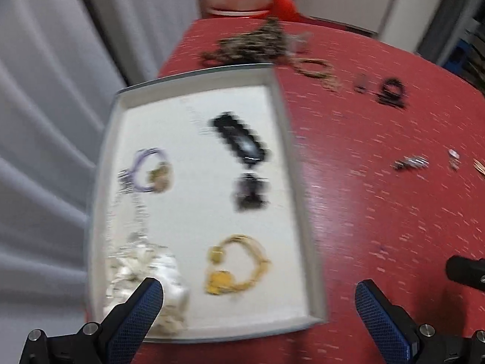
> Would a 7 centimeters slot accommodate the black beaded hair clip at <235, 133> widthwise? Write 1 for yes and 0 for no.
1
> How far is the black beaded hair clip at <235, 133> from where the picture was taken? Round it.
Maybe 24 centimeters.
